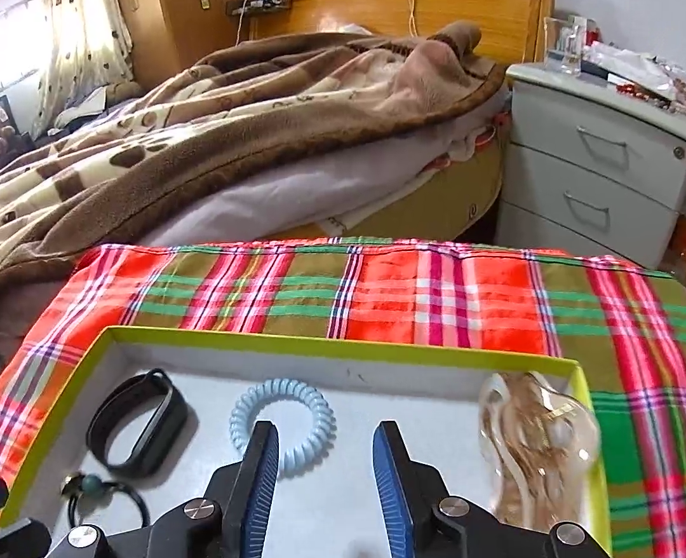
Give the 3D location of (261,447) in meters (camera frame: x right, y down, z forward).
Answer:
(-0.022, 0.045, 0.097)

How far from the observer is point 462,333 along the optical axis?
8.90 inches

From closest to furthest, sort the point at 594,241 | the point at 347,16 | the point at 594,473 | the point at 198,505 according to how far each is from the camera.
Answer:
1. the point at 198,505
2. the point at 594,473
3. the point at 594,241
4. the point at 347,16

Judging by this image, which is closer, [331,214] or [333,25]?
[331,214]

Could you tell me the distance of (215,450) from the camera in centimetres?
17.8

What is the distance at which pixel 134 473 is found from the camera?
160 millimetres

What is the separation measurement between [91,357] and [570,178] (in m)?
0.804

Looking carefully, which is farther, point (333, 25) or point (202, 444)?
point (333, 25)

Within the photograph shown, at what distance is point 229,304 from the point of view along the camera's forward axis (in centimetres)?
26.4

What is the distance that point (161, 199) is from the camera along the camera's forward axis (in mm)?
452

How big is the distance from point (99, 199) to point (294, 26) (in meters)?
1.481

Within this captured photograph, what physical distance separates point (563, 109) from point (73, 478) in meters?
0.839

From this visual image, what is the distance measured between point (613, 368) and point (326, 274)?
205 millimetres

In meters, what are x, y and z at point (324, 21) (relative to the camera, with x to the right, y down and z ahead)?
(-0.057, -1.077, 1.368)

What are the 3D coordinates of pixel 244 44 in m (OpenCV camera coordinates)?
(-0.324, -0.834, 1.161)

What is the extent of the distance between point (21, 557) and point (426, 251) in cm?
29.8

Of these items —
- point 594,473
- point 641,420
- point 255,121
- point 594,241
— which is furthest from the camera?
point 594,241

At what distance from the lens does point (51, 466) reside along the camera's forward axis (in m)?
0.156

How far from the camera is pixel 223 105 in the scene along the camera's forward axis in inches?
34.37

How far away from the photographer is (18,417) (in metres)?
0.197

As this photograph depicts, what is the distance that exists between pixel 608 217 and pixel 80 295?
0.843 metres

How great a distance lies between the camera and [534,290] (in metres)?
0.250

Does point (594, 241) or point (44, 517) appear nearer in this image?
point (44, 517)
